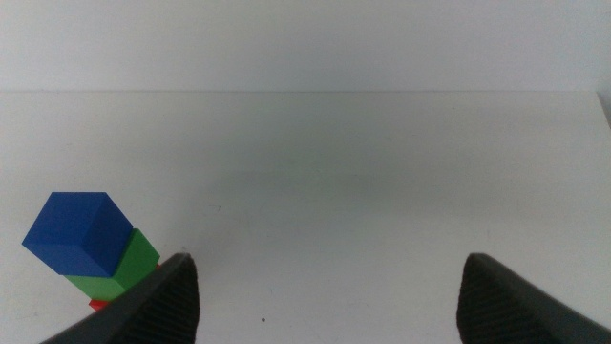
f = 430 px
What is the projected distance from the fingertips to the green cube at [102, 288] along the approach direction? approx. 0.215 m
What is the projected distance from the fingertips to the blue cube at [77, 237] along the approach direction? approx. 0.187 m
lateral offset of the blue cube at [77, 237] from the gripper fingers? 0.177 m left
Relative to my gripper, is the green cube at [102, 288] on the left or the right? left
